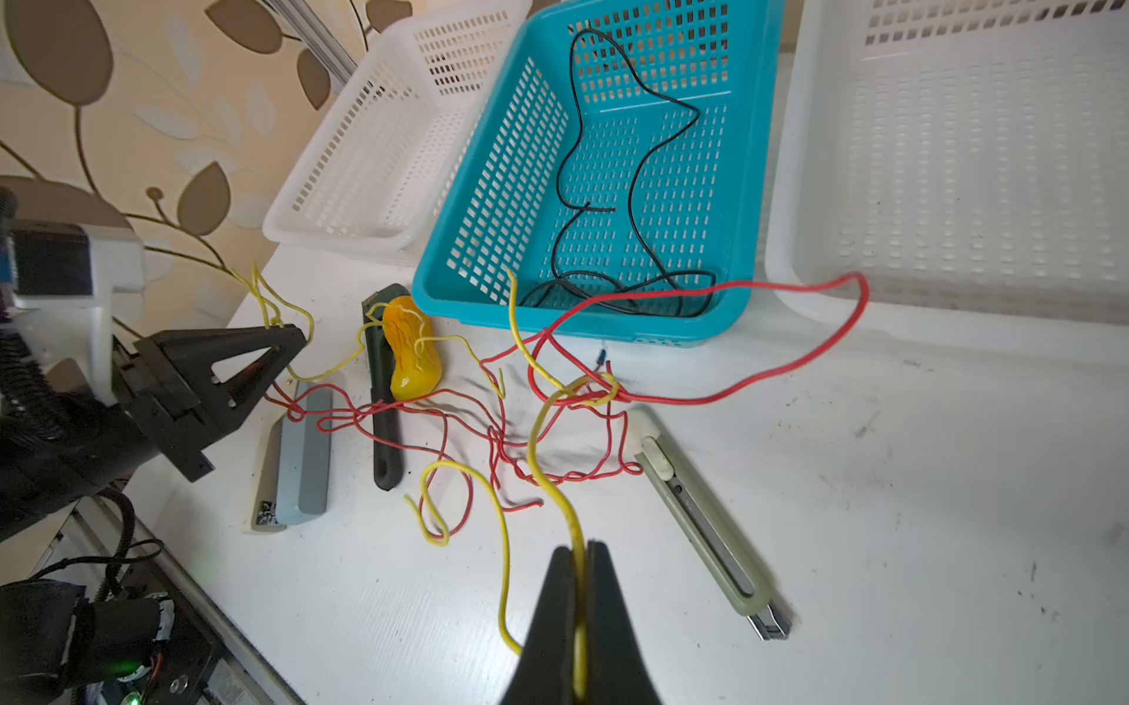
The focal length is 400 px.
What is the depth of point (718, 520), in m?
0.269
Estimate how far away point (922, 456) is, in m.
0.252
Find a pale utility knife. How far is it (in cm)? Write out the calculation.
Pixel: (711, 532)
Endpoints: (687, 537), (723, 513)
Span in pixels = sqrt((723 - 687)^2 + (537 - 513)^2) = 43 px
Physical span ≈ 2.9 cm
Distance from the camera = focal length * physical span / span in pixels = 400 * 2.9 / 43 = 27.0 cm
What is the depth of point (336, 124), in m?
0.517
